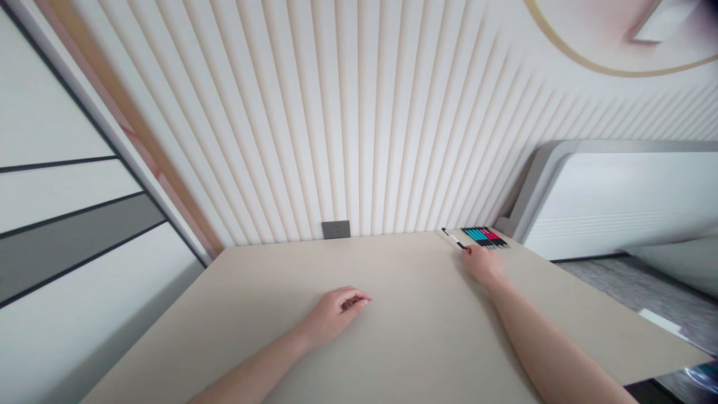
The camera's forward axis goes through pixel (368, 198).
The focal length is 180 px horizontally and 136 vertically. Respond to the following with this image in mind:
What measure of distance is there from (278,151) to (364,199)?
0.28 meters

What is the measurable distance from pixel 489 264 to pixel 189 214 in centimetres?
79.5

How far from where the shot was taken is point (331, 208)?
0.54 m

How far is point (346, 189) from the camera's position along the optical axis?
1.672ft

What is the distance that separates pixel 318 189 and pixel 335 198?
60 mm

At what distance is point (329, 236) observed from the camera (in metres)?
0.60

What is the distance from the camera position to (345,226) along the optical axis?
1.911ft

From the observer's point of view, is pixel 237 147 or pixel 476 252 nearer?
pixel 237 147

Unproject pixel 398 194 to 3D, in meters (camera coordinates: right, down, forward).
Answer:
(0.092, -0.018, 0.546)

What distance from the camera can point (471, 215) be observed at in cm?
64.2

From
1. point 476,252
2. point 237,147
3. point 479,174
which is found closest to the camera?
point 237,147

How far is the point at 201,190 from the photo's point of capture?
0.45 metres

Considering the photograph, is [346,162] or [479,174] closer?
[346,162]

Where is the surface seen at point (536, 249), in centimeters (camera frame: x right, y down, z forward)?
(92.3, 36.8, 96.9)

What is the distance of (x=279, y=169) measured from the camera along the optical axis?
44.5 centimetres

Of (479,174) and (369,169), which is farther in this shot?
(479,174)

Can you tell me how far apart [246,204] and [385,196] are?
392 millimetres

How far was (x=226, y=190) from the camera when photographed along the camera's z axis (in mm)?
461

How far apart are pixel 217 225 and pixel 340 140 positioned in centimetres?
49.3

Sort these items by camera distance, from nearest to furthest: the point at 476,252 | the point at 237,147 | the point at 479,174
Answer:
1. the point at 237,147
2. the point at 476,252
3. the point at 479,174

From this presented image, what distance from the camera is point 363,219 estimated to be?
57.8 centimetres

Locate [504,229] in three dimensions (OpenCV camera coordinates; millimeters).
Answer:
(504, 151, 657)

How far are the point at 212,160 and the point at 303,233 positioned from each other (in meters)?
0.35
